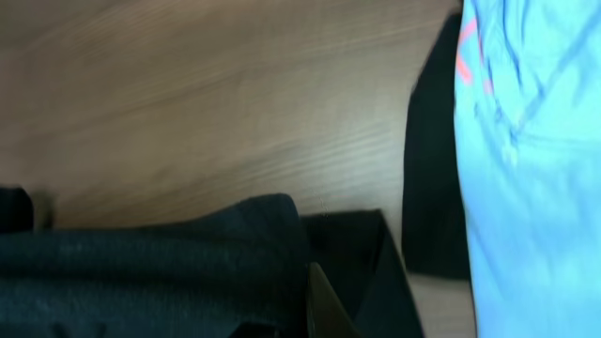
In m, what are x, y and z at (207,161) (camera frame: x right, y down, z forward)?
(-0.107, -0.008, 0.361)

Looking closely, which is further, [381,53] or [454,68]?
[381,53]

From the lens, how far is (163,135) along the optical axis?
381mm

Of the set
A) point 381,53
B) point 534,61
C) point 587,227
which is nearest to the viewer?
point 587,227

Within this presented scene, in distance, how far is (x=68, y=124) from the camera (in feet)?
1.408

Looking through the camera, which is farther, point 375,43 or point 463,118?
point 375,43

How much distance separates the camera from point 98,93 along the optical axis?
0.419 meters

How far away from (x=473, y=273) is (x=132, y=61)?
466 millimetres

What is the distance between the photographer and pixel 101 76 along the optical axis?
420mm

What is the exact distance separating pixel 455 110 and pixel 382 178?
92 mm

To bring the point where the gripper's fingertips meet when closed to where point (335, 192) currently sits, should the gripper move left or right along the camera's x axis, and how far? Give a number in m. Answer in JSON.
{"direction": "right", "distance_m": 0.039}

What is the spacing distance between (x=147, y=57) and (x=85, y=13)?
0.141 m

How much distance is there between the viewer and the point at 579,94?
0.245 metres

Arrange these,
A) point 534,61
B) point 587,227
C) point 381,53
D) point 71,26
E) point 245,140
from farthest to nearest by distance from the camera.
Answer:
point 71,26 > point 245,140 > point 381,53 > point 534,61 > point 587,227

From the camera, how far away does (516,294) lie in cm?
25.2

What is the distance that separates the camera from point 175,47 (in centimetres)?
39.0

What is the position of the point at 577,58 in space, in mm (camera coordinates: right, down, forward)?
(230, -89, 247)

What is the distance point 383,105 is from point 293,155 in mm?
107

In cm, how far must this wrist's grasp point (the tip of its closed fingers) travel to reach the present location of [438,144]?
23.7

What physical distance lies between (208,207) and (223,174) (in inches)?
1.71

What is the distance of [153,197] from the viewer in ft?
1.236

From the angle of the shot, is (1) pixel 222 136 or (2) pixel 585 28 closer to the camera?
(2) pixel 585 28

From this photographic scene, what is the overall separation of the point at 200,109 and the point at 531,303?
38.1 centimetres

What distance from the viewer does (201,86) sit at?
372 mm

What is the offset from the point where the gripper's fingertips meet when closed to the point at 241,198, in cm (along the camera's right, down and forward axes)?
(-6.3, 0.0, 24.8)

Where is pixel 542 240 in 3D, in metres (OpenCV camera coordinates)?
(0.202, 0.060, 0.249)

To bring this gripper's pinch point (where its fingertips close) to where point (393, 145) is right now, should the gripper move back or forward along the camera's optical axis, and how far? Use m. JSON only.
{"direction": "forward", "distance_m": 0.207}
